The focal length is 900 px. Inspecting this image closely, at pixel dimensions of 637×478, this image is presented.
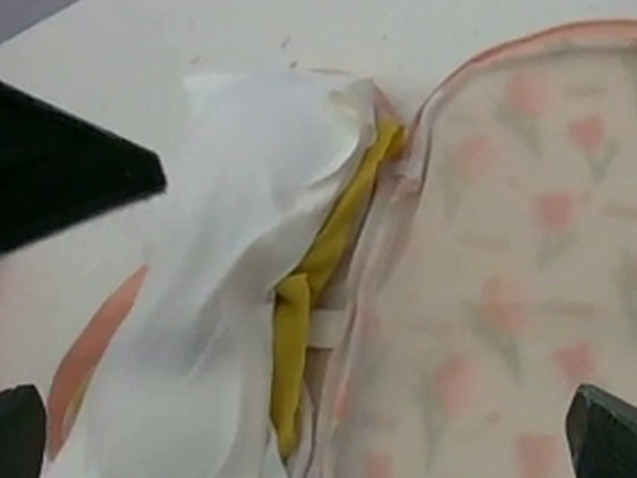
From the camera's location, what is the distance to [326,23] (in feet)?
1.97

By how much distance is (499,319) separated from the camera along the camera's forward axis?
406 millimetres

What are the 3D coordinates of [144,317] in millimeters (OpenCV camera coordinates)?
(-89, 40, 456)

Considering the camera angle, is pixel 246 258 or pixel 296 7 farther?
pixel 296 7

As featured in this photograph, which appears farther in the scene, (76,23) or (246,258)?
(76,23)

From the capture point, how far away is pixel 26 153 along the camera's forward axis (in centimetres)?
25.5

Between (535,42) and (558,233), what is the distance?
0.393 feet

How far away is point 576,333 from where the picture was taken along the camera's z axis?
1.252ft

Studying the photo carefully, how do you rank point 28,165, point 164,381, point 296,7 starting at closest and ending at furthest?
point 28,165, point 164,381, point 296,7

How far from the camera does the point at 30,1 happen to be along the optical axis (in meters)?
0.93

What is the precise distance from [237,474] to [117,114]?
386 mm

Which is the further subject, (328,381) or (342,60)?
(342,60)

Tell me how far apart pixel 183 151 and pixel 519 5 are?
20.3 centimetres

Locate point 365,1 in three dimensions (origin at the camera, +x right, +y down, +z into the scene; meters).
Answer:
(0.030, -0.153, 0.587)

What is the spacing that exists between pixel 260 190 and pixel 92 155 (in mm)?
196

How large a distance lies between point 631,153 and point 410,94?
0.15 metres

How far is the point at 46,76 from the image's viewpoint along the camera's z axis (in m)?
0.82

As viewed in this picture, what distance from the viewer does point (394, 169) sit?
1.549 ft

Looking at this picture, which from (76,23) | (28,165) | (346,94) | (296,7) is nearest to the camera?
(28,165)

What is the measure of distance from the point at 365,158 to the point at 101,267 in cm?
23.7

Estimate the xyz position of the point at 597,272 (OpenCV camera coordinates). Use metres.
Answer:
(0.121, 0.015, 0.390)

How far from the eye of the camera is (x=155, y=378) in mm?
439

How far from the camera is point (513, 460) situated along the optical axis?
0.37 m
